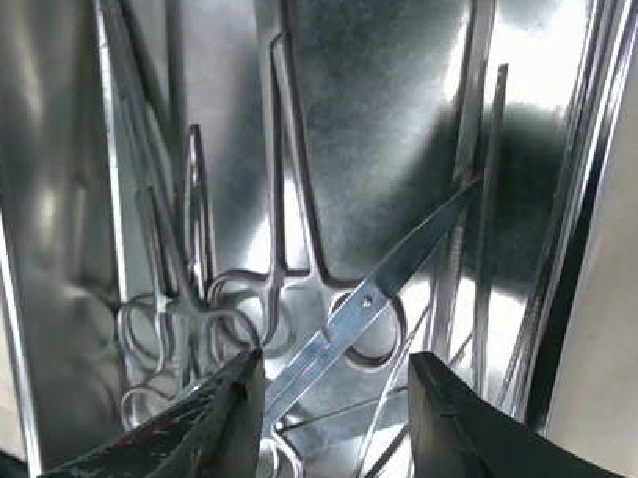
* **greater camera distance (the spot at pixel (x=571, y=251), the spot at pixel (x=275, y=201)):** the spot at pixel (x=275, y=201)
* **direct distance the spot at pixel (x=262, y=191)–the spot at pixel (x=571, y=251):** 99 millimeters
* **the spot at pixel (x=47, y=185) distance from viewpoint:** 202 millimeters
* **camera-nearest of the spot at pixel (x=171, y=130) and the spot at pixel (x=458, y=193):** the spot at pixel (x=458, y=193)
* **distance camera to the spot at pixel (x=290, y=63):** 175 millimeters
* **point-to-point distance the spot at pixel (x=47, y=185)–the spot at pixel (x=275, y=201):** 74 millimeters
* **line length the spot at pixel (x=290, y=63) to the spot at pixel (x=458, y=193):** 59 millimeters
